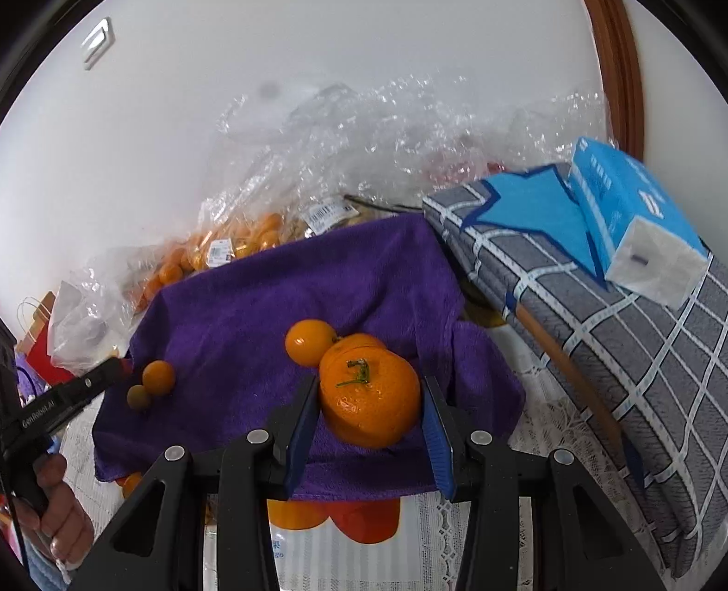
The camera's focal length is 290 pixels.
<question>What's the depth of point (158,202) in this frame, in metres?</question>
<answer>0.39 metres</answer>
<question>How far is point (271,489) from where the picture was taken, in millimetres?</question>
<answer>62 millimetres</answer>
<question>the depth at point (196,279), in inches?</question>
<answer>11 inches</answer>
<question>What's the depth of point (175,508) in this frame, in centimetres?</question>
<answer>4 centimetres</answer>
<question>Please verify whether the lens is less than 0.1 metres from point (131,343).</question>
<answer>nope</answer>
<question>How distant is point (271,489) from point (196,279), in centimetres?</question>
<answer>29 centimetres</answer>
